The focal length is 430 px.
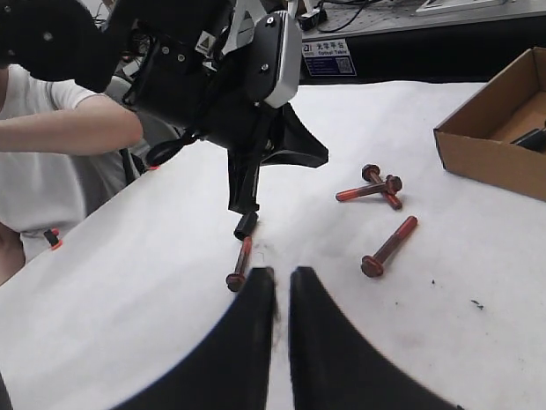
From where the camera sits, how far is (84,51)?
0.255m

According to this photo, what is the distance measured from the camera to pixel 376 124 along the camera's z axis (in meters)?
0.548

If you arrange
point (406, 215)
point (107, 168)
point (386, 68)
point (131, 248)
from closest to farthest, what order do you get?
point (406, 215), point (131, 248), point (386, 68), point (107, 168)

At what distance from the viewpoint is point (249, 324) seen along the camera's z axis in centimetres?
8.7

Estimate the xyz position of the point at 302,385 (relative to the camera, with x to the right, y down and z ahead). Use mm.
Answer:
(6, 38, 92)

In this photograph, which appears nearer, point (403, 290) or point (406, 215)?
point (403, 290)

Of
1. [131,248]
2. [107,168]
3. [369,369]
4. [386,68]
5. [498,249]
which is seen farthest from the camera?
[107,168]

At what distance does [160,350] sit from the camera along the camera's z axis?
0.413 m

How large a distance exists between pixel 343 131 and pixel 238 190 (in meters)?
0.286

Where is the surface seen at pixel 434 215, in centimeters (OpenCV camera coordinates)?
(14.7, 0.9, 39.0)

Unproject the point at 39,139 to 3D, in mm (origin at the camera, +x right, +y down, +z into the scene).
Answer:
(-292, -82, 541)

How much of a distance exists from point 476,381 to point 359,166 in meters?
0.273

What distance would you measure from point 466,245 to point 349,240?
0.104 m

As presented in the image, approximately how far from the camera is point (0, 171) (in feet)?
2.367

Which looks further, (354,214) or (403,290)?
(354,214)

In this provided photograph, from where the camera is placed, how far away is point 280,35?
0.269 metres

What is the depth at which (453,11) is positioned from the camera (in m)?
0.579

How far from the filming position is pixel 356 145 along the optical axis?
534mm

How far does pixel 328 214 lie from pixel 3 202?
58.8 cm

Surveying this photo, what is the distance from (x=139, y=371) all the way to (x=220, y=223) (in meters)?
0.190

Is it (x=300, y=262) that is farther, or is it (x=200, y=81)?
(x=300, y=262)

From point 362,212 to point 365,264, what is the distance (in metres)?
0.084

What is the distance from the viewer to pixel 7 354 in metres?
0.523
